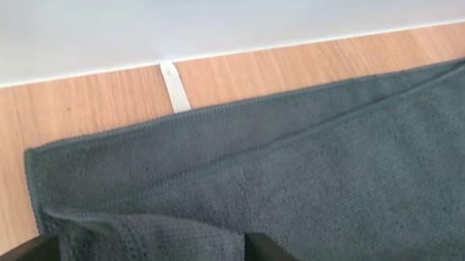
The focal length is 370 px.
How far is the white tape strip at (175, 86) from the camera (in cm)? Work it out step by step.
Physical size ≈ 3.2 cm
Edge pixels: (167, 62), (183, 111)
Apparent size = √((183 - 167)² + (111 - 62)²) = 52 px
Depth = focal length · physical size / apparent size = 370 · 3.2 / 52 = 22.8 cm
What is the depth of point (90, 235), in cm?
17.9
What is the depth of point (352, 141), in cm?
23.3
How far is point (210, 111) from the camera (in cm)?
21.6
